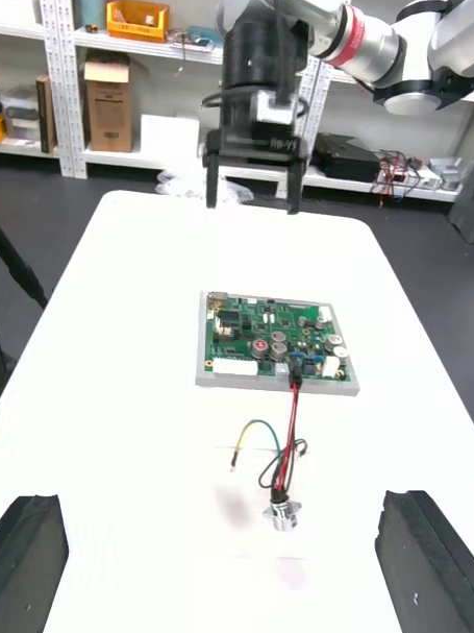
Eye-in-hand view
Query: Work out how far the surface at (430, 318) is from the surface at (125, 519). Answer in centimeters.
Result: around 195 cm
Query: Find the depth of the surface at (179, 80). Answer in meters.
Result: around 2.55 m
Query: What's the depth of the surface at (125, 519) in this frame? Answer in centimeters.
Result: around 48 cm
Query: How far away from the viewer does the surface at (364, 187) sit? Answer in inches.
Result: around 113 in
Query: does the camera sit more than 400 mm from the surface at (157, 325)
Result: yep
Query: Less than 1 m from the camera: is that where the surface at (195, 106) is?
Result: nope
